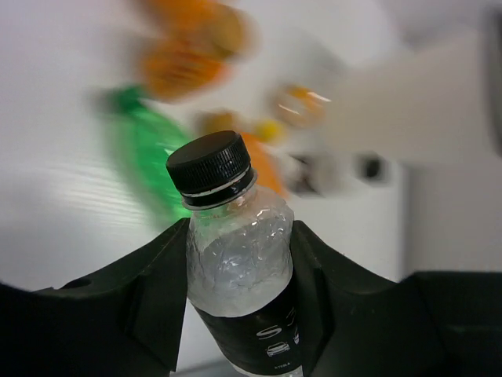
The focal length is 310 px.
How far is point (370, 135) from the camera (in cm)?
46.5
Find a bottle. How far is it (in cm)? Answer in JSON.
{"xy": [239, 263], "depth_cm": 11.7}
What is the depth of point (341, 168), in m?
0.350
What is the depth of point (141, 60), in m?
0.307
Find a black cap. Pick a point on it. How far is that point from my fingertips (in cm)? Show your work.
Where the fingertips would meet: at (241, 226), depth ≈ 14.9 cm
Black cap: at (209, 170), depth ≈ 11.2 cm
Forward = object depth − fingertip depth = 11.2 − 14.9 = -3.7 cm
Right of the fingertips ≈ -1.0 cm
Down from the fingertips ≈ -2.4 cm
Straight-line distance = √(forward² + right² + down²) = √((-3.7)² + (-1.0)² + (-2.4)²) = 4.5 cm
